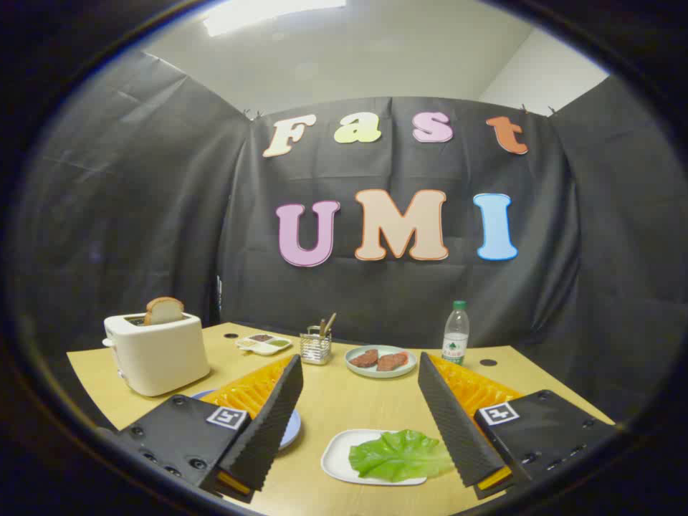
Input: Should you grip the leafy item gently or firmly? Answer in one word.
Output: Gently
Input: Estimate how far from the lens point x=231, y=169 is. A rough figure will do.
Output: 116cm
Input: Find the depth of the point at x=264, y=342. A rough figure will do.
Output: 74cm
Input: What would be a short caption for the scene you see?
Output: Gripper over a food-prep table
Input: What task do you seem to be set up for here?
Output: You seem to be set up to prepare a simple meal, perhaps a sandwich.
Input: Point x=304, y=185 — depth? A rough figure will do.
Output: 108cm
